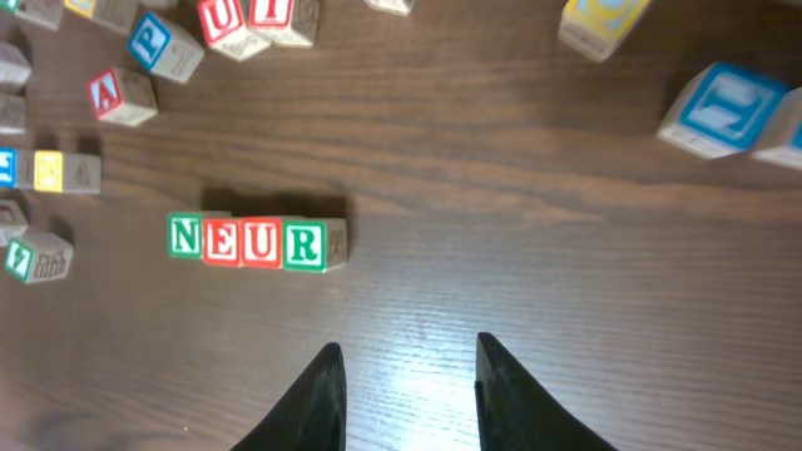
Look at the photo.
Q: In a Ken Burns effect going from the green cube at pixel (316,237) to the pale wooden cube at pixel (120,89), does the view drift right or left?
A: Left.
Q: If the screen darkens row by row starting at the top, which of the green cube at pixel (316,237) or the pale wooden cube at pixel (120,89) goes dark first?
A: The pale wooden cube.
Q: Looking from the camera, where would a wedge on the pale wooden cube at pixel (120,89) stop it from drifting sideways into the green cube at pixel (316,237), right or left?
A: Right.
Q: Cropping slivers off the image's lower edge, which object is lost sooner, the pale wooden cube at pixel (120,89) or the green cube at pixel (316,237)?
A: The green cube.
